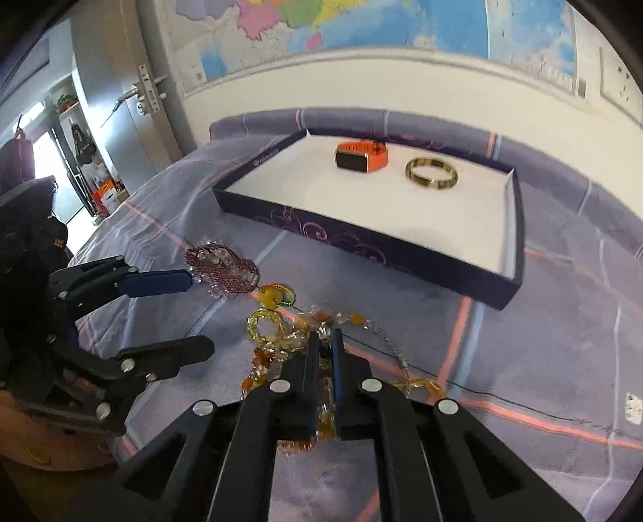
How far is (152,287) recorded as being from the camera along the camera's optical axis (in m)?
0.149

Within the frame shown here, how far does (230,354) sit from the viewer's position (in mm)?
150

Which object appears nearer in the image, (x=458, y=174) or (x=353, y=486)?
(x=353, y=486)

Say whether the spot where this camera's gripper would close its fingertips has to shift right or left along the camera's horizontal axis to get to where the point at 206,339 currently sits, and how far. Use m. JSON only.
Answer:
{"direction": "left", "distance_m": 0.062}

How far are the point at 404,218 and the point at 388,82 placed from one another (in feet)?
0.851

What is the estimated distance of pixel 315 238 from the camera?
20.4cm

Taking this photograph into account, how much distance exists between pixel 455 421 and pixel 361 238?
0.439 ft

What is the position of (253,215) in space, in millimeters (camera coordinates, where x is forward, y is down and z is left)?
(231, -61, 68)

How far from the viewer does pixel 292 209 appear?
7.39 inches

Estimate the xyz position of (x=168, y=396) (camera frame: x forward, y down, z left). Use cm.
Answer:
(13.2, 8.2, 10.7)

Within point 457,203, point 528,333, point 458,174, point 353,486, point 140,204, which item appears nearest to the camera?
point 353,486

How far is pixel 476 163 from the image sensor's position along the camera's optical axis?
0.737 feet

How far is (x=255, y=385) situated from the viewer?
0.128m

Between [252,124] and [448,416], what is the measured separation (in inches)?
23.03

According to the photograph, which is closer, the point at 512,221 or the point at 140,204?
the point at 512,221

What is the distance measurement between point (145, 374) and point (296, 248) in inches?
5.84

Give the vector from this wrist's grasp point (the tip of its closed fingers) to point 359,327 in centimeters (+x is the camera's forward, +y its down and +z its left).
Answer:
(2.1, -0.6, -2.1)

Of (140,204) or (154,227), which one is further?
(140,204)

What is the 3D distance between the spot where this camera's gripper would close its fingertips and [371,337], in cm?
3.2

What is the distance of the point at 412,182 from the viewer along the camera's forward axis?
238 millimetres

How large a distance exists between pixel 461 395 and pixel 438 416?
0.069m

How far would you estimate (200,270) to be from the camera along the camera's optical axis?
18.2 cm

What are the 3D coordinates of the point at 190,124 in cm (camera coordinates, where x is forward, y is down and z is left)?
(60.5, -50.4, 43.3)

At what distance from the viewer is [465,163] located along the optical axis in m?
0.234

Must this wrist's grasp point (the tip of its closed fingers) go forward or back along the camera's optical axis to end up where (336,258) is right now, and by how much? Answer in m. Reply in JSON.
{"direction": "forward", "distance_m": 0.060}

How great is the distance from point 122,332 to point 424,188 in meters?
0.332

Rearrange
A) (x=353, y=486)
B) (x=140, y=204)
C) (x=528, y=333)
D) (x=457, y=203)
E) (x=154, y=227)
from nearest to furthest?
1. (x=353, y=486)
2. (x=528, y=333)
3. (x=457, y=203)
4. (x=154, y=227)
5. (x=140, y=204)
